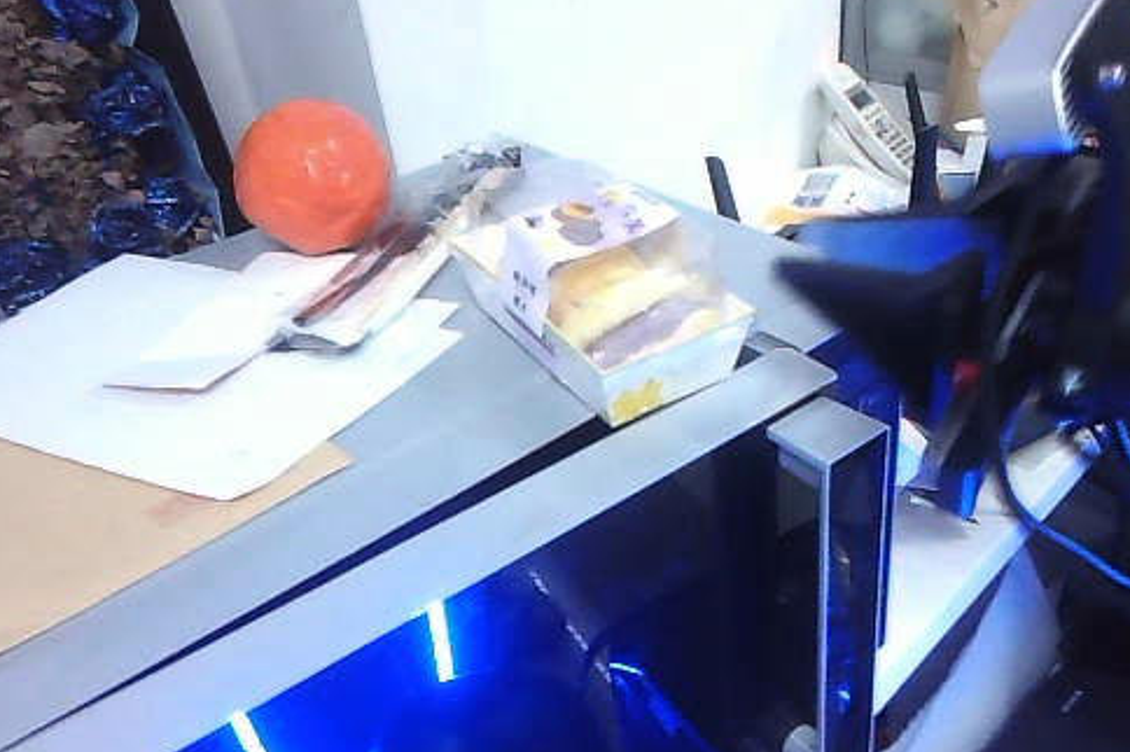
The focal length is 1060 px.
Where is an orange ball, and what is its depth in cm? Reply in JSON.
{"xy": [311, 162], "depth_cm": 52.2}
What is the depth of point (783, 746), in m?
0.534
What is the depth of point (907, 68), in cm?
135.0
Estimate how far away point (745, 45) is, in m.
1.078
